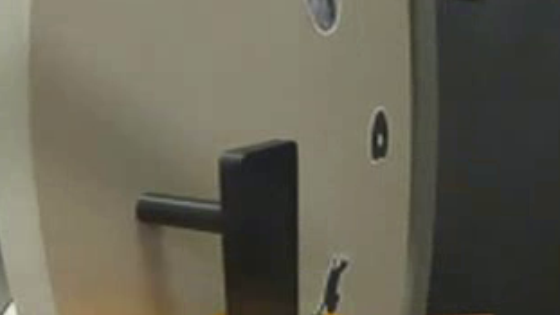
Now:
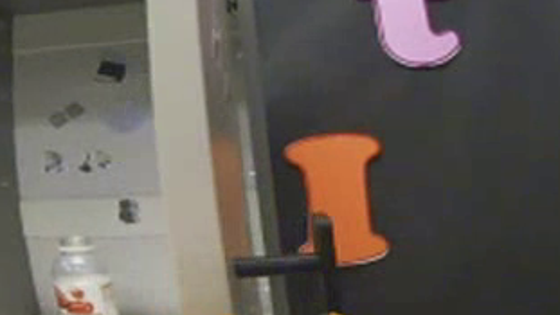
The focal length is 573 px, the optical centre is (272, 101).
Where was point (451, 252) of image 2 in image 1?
[474, 190]
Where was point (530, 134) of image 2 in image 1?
[554, 77]
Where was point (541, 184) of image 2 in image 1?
[559, 128]
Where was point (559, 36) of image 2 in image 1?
out of view
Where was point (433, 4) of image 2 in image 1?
out of view
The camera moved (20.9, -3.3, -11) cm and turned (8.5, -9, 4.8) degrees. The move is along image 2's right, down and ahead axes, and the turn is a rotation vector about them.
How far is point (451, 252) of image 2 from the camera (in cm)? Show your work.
Match in image 1: (474, 190)
Lens distortion: too large to triangulate
Estimated depth ≈ 100.6 cm
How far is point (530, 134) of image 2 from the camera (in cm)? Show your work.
Match in image 1: (554, 77)
Lens distortion: too large to triangulate
Estimated depth ≈ 106.5 cm
